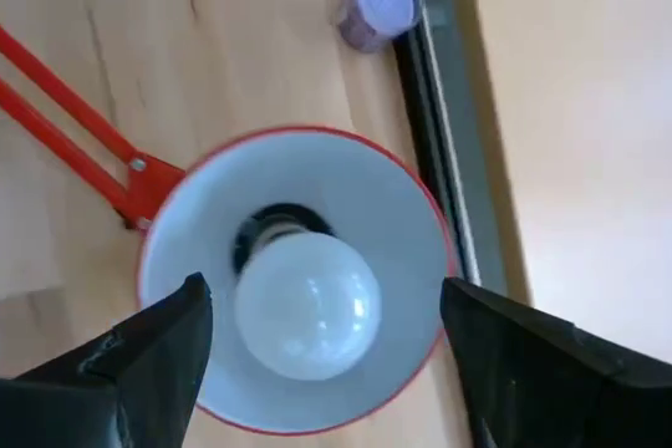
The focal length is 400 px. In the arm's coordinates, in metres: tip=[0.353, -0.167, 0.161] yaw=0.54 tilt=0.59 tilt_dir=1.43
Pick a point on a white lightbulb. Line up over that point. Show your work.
White lightbulb: at (308, 309)
Spot straight below the gripper: (269, 285)
Error right in the image: about 0.013 m
Error up in the image: about -0.009 m
Image right, in the arm's axes = (cos(yaw), sin(yaw)) = (cos(0.54), sin(0.54)) = (0.858, 0.514)
Image up, in the arm's axes = (-sin(yaw), cos(yaw)) = (-0.514, 0.858)
Move = error right * image right + error up * image up = 0.013 * (0.858, 0.514) + (-0.009) * (-0.514, 0.858) = (0.016, -0.001) m
Goal = tip + move = (0.353, -0.167) + (0.016, -0.001) = (0.369, -0.168) m
Distance to move = sqrt(0.016^2 + (-0.001)^2) = 0.016 m
Lined up already (within 0.02 m)? 0.016 < 0.02, so yes
